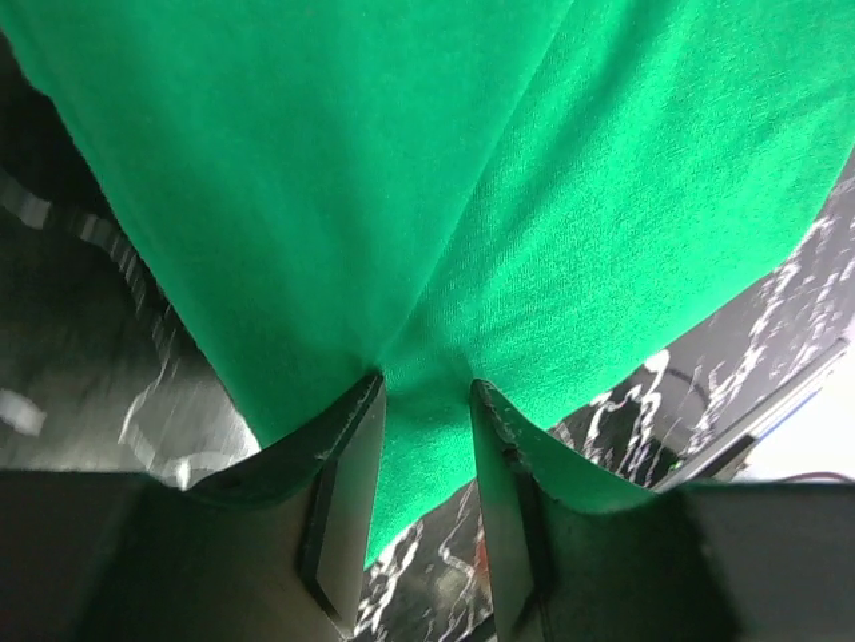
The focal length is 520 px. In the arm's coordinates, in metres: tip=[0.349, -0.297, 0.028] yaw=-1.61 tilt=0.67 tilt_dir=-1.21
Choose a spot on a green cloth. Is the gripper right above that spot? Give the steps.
Green cloth: at (437, 193)
Going straight down, the gripper lands at: (422, 393)
Offset right in the picture ≈ 0.006 m
Offset up in the picture ≈ 0.058 m
Picture right, in the arm's axes = (cos(yaw), sin(yaw)) = (cos(-1.61), sin(-1.61)) = (-0.039, -0.999)
Picture up, in the arm's axes = (-sin(yaw), cos(yaw)) = (0.999, -0.039)
Move = offset right × picture right + offset up × picture up = 0.006 × (-0.039, -0.999) + 0.058 × (0.999, -0.039) = (0.058, -0.008) m
Goal = tip + move = (0.349, -0.297) + (0.058, -0.008) = (0.407, -0.305) m
Length of the move = √(0.058² + (-0.008)²) = 0.059 m
Lined up (within 0.02 m)? 0.059 ≥ 0.02, so no
